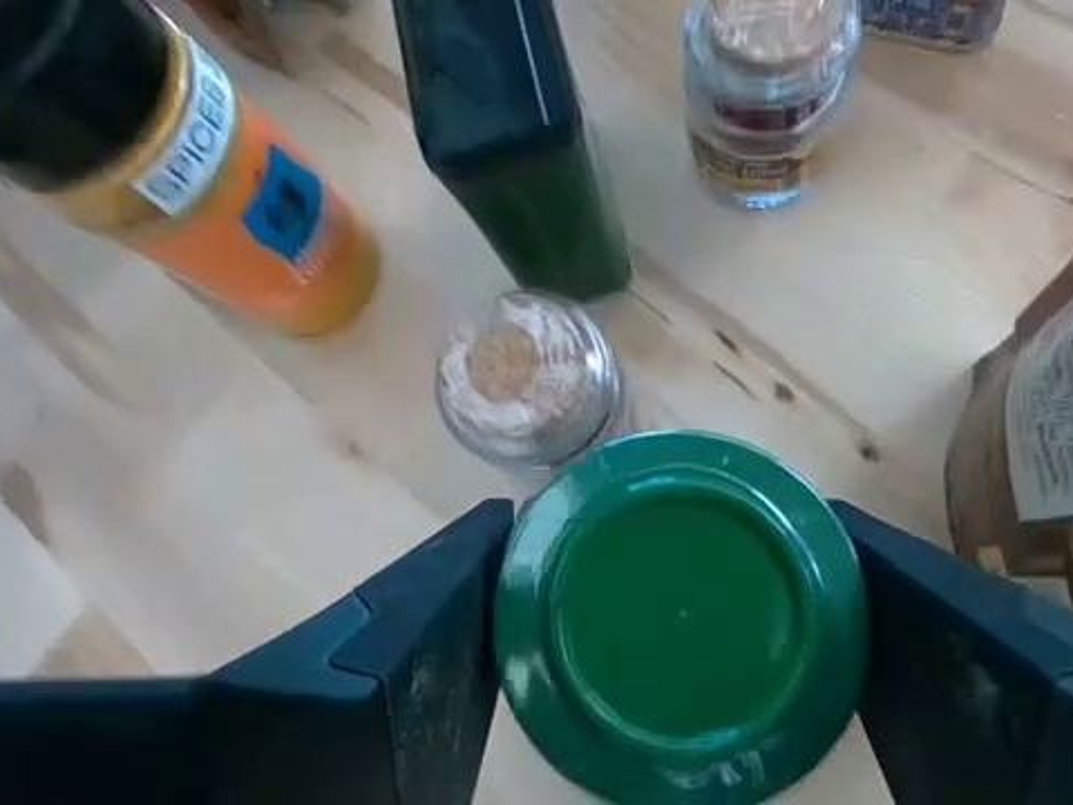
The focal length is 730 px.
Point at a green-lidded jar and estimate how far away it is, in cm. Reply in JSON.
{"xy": [682, 618], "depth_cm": 8.4}
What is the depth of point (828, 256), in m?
0.201
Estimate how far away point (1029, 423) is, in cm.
13.4
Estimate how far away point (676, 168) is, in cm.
21.4
